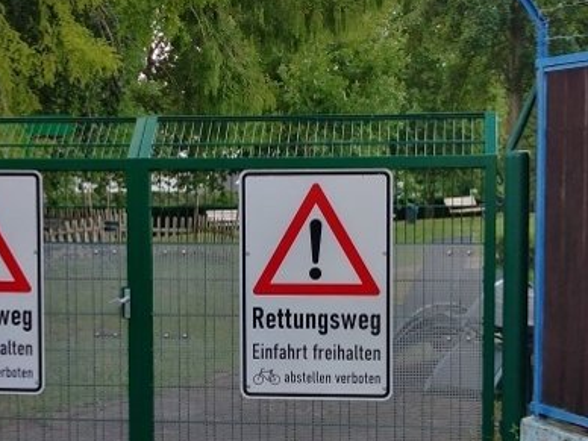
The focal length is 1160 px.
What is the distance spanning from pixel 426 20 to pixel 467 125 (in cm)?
3615

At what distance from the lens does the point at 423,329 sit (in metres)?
6.20

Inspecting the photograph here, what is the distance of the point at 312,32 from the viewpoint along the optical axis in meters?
19.4

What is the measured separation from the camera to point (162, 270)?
6.38 meters

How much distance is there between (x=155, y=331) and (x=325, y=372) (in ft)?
3.18

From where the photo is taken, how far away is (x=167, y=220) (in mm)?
6413

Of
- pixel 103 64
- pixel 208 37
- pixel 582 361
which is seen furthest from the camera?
pixel 208 37

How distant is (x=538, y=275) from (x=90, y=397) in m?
2.61

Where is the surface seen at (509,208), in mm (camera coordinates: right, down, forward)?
(1140, -64, 6159)

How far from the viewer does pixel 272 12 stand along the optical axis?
18900 mm

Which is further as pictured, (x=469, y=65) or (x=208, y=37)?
(x=469, y=65)

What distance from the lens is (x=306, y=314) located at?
625 centimetres

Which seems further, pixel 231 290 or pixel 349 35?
pixel 349 35

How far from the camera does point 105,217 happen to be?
21.2 ft

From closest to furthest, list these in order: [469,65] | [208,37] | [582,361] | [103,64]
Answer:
[582,361] < [103,64] < [208,37] < [469,65]

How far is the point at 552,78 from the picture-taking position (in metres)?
6.13

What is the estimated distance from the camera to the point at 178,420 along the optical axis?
6.48 meters

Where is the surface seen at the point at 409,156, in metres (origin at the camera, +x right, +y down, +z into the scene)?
(0.61, -0.34, 6.17)

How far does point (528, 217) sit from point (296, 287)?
129 centimetres

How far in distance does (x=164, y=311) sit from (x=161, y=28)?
1171 centimetres

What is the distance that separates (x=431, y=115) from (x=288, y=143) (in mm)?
803

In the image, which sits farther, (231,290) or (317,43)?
(317,43)

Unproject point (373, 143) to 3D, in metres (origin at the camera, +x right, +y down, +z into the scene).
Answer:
(0.44, -0.43, 6.44)
